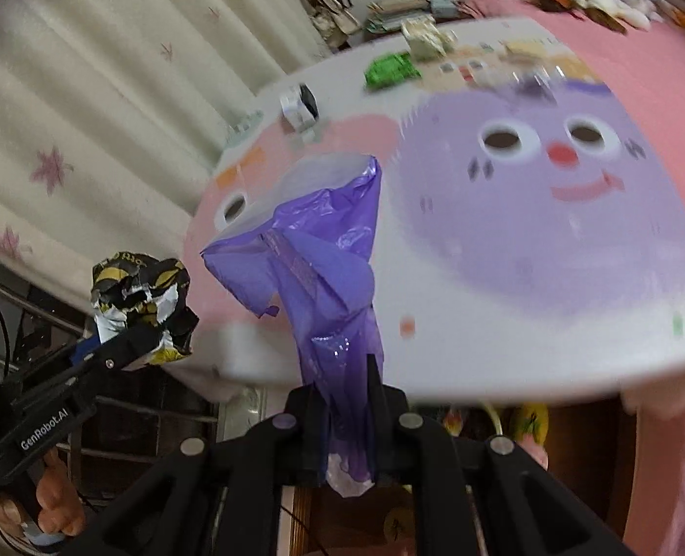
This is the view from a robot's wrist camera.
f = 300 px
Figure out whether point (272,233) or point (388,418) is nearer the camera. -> Point (388,418).
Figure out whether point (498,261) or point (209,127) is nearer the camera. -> Point (498,261).
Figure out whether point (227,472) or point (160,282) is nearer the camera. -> Point (227,472).
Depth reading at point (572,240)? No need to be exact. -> 18 cm.
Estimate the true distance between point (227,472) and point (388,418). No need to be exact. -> 5 cm.
